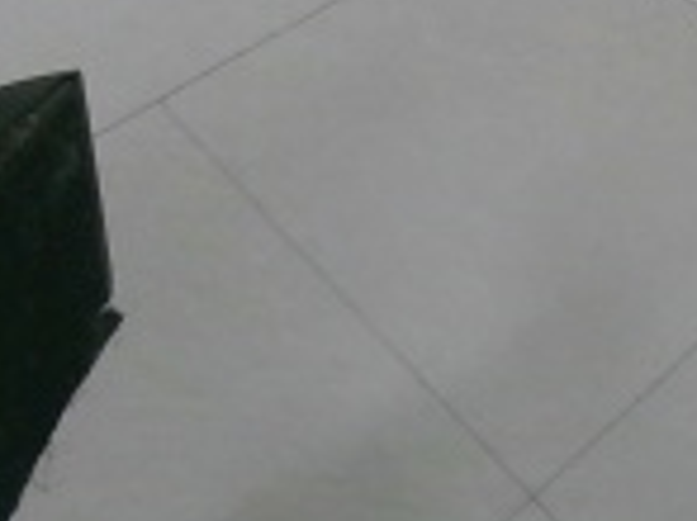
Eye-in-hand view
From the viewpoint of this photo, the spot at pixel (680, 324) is 16 cm away.
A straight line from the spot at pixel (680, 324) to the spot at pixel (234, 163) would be 8 cm long.
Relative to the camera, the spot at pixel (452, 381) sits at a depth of 15 cm.
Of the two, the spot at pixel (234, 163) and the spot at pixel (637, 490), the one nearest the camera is the spot at pixel (637, 490).
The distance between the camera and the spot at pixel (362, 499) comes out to 14 cm.
